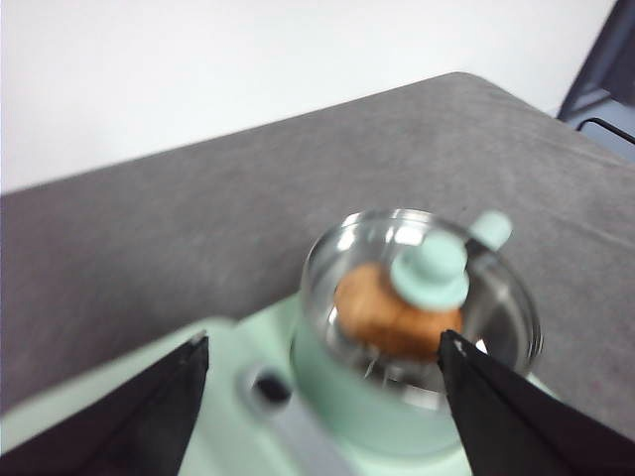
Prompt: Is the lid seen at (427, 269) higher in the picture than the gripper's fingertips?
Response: Yes.

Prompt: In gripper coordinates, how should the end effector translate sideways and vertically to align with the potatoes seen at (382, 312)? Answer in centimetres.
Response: Go 3.6 cm right and 7.6 cm down.

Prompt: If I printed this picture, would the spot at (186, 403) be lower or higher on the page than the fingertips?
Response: The spot at (186, 403) is lower in the picture.

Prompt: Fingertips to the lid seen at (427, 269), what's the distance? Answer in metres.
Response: Around 0.158 m, I'd say.

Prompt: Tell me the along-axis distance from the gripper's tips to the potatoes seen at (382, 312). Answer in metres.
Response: The potatoes seen at (382, 312) is 0.150 m ahead.

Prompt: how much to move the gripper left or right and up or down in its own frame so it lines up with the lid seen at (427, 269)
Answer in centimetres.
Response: You'd move 6.0 cm right and 4.1 cm down.

